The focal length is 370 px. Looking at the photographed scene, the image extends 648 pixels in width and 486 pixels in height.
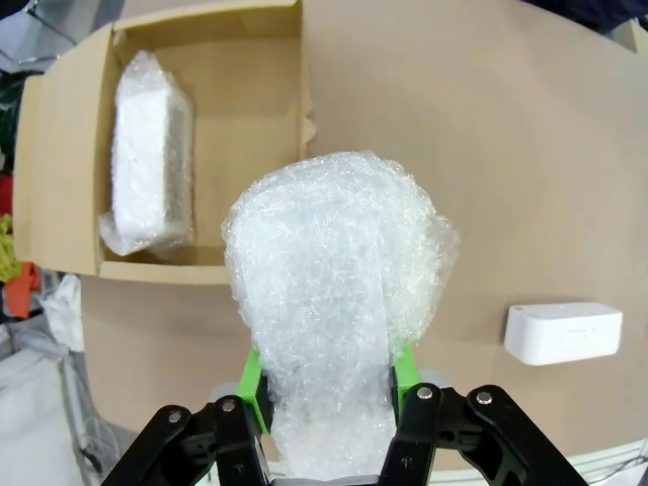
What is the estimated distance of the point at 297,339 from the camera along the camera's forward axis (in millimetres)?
122

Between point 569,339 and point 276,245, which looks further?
point 569,339

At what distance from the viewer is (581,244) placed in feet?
1.198

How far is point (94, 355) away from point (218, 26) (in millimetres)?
399

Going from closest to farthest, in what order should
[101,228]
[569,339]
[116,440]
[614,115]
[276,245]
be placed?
1. [276,245]
2. [101,228]
3. [569,339]
4. [614,115]
5. [116,440]

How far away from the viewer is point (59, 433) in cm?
118.8

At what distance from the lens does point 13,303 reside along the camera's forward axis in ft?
3.415

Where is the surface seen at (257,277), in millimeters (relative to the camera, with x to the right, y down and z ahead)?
(-23, 10, 119)

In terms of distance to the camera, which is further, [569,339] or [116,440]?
[116,440]

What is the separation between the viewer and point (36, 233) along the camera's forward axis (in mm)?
310

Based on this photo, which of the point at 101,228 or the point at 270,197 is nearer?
the point at 270,197

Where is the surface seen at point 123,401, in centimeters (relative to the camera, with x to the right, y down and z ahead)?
(-25.8, 19.3, 38.7)

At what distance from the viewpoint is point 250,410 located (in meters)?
0.107

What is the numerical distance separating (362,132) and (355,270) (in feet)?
0.887

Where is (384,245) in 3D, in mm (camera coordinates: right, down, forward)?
(18, -1, 119)

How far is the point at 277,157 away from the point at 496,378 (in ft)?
1.139

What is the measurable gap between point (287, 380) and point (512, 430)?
79 mm

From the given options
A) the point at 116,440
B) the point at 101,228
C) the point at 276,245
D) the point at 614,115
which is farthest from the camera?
the point at 116,440

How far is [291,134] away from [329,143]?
0.131 feet

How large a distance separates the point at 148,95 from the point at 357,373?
0.286 m

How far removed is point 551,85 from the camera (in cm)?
34.7

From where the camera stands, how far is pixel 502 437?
81 mm

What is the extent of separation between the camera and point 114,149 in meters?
0.277
